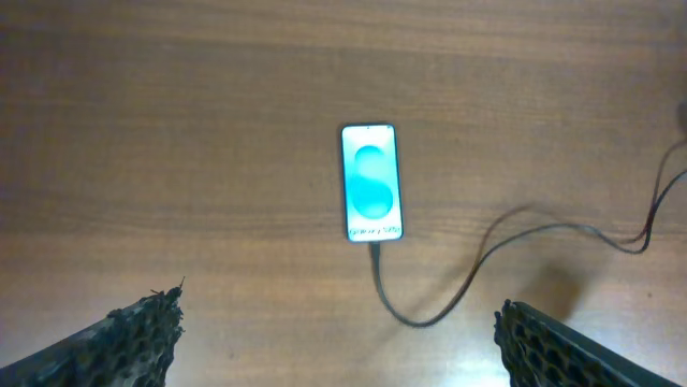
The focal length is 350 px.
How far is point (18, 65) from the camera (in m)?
0.465
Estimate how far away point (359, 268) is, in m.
0.468
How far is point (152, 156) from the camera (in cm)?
46.4
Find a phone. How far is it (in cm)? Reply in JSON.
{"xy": [368, 139], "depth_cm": 48.6}
